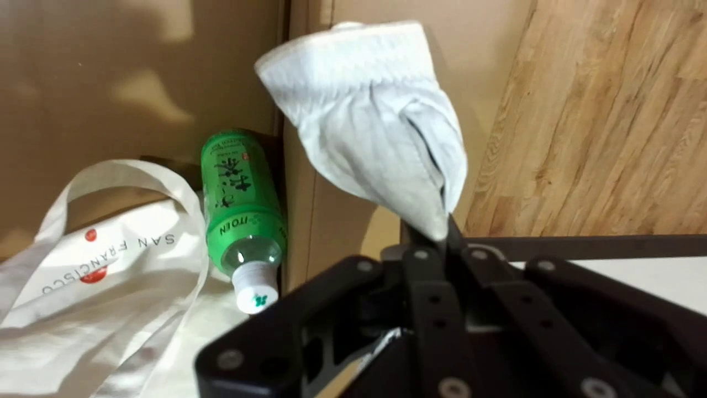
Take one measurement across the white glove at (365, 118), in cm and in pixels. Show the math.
True span ≈ 7.7 cm
Endpoints: (331, 29), (406, 221)
Apparent span = √((406 − 331)² + (221 − 29)²) = 206 px
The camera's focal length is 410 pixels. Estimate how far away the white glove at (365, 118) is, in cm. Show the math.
Distance from the camera = focal length × true span / apparent span = 410 × 7.7 / 206 = 15.3 cm
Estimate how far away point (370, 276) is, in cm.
11.7
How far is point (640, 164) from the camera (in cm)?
120.7
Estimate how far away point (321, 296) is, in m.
0.11
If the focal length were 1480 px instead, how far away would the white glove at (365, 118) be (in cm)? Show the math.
Distance from the camera = focal length × true span / apparent span = 1480 × 7.7 / 206 = 55.3 cm
